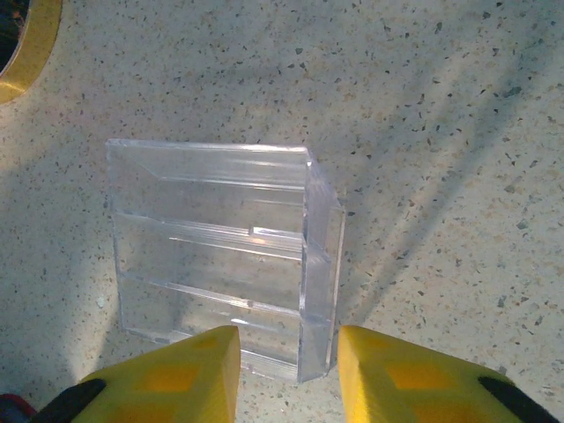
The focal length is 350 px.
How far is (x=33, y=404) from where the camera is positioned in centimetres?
28.1

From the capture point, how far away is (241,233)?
0.207 m

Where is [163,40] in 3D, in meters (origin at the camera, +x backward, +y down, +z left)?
(-0.227, -0.116, 0.080)

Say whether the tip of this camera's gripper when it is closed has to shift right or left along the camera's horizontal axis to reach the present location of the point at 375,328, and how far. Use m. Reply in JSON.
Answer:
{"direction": "right", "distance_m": 0.047}

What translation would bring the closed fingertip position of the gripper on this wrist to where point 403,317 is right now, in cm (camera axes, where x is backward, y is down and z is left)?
(-8.1, 1.7, -5.9)

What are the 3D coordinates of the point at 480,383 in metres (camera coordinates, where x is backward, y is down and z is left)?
(-0.060, 0.030, -0.035)

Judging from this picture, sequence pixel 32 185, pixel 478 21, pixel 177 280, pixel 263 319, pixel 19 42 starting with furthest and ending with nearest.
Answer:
1. pixel 32 185
2. pixel 19 42
3. pixel 177 280
4. pixel 263 319
5. pixel 478 21

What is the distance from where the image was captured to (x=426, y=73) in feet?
0.553

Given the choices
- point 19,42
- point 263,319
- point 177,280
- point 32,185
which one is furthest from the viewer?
point 32,185

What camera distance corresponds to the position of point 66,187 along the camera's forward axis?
0.865 ft

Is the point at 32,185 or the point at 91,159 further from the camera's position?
the point at 32,185

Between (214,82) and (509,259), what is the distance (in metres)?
0.188

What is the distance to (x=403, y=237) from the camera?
0.174 metres

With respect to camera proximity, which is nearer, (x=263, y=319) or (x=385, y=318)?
(x=385, y=318)

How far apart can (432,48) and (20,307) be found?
1.160ft

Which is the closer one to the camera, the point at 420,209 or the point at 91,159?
the point at 420,209

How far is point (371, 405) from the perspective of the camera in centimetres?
6.1

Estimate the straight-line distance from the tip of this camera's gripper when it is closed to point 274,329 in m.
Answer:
0.112

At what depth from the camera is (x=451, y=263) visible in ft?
0.543

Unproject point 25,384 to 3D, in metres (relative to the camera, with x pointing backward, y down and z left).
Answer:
(-0.284, 0.141, 0.214)

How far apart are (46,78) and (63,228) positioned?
12.0cm

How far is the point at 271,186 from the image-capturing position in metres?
0.200

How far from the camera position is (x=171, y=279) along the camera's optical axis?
22.7cm

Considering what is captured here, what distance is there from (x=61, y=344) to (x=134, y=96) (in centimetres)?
19.9

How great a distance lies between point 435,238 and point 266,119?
0.369 ft

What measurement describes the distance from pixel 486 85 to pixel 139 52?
214 mm

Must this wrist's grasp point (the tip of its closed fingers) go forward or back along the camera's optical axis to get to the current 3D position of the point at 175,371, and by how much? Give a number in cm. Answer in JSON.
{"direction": "back", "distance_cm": 2.3}
